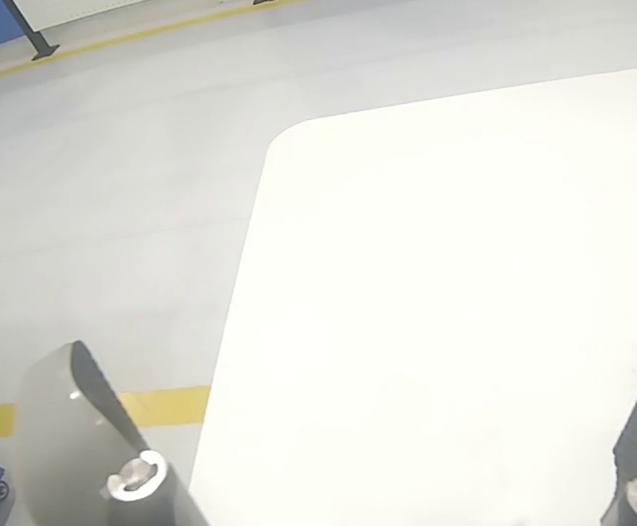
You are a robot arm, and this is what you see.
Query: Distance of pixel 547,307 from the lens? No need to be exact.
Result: 32 cm
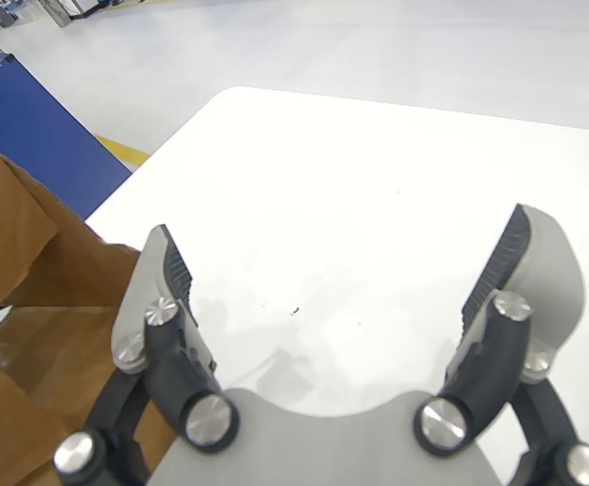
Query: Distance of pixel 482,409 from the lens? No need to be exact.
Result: 6 cm
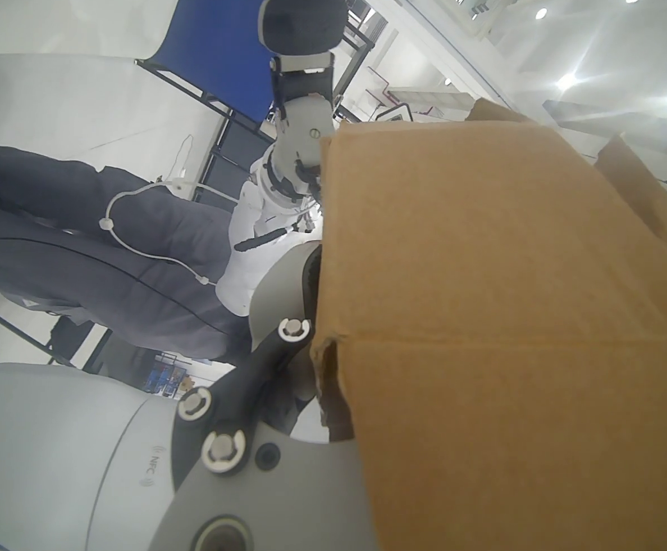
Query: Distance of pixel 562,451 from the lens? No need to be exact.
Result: 5 cm
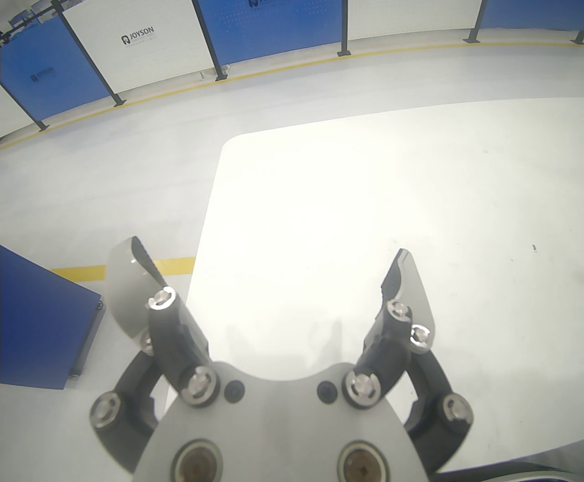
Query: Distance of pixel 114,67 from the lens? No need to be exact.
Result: 256 cm
